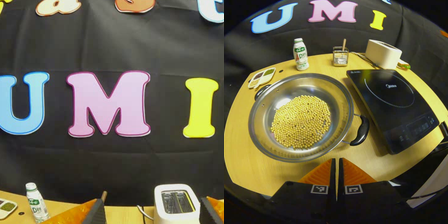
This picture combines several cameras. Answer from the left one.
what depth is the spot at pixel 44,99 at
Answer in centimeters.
about 87.9 cm
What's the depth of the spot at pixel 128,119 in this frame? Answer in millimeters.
about 863 mm
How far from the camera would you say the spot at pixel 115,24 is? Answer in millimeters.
about 852 mm
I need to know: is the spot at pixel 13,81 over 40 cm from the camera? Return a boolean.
true
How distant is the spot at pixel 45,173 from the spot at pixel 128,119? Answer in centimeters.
about 51.8 cm
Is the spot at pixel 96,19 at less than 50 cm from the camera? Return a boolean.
false
